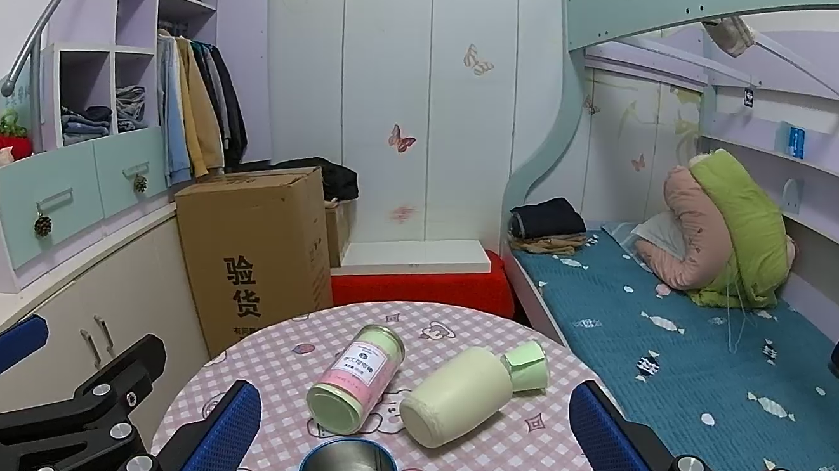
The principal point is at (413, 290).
(1) Assuming the axes x right, y down, z forward, what is the location of the pink-labelled jar in cm relative to the camera?
Solution: (-7.5, 12.9, 38.8)
